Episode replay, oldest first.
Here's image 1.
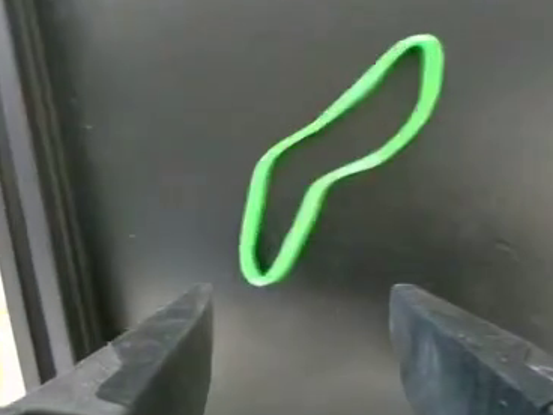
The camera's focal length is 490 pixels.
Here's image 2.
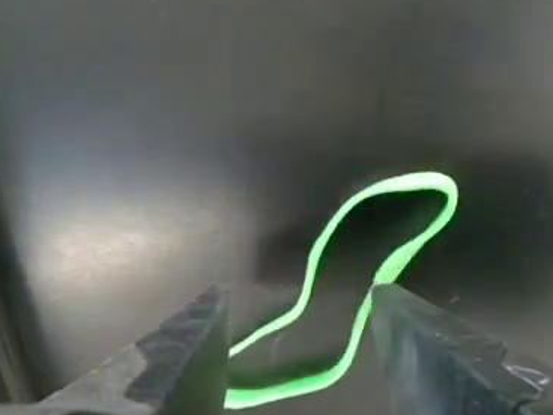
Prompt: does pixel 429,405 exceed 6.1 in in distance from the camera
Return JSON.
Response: {"value": false}

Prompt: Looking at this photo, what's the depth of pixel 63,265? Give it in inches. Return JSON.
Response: {"value_in": 5.1}

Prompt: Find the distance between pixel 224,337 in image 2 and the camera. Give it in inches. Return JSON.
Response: {"value_in": 3.6}

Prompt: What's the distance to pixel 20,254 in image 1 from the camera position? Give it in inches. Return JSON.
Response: {"value_in": 6.0}

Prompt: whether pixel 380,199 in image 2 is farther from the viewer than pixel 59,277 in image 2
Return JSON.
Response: {"value": false}

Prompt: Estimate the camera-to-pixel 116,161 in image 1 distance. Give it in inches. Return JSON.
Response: {"value_in": 6.0}

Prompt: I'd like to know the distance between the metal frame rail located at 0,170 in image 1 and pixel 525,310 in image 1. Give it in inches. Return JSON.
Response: {"value_in": 6.3}

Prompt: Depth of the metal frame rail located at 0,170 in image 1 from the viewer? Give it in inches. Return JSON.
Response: {"value_in": 5.9}

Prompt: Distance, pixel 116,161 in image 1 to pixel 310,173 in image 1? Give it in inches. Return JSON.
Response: {"value_in": 2.4}

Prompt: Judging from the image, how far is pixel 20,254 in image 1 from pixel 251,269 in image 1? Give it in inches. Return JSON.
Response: {"value_in": 3.0}

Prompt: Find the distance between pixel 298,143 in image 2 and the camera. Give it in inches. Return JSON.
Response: {"value_in": 4.1}

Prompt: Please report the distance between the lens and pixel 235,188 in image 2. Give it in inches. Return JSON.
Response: {"value_in": 4.4}

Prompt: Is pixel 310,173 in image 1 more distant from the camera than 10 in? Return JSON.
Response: {"value": false}

